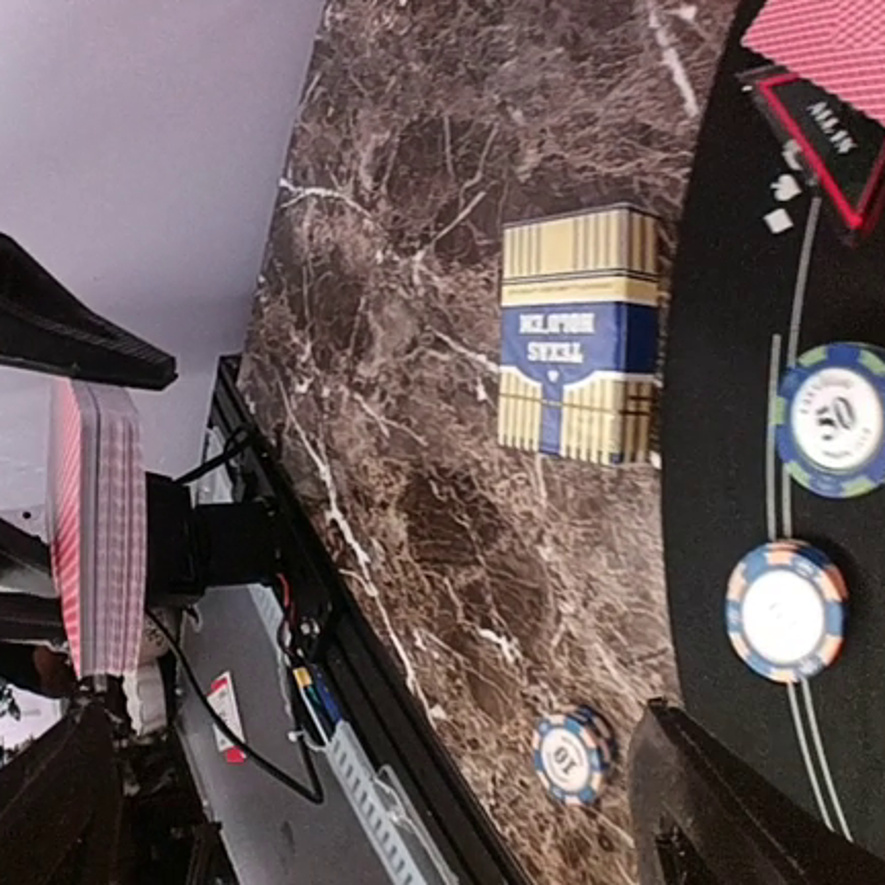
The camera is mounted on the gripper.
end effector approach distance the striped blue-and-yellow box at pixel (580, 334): 16.5cm
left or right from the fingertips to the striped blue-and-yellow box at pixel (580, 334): right
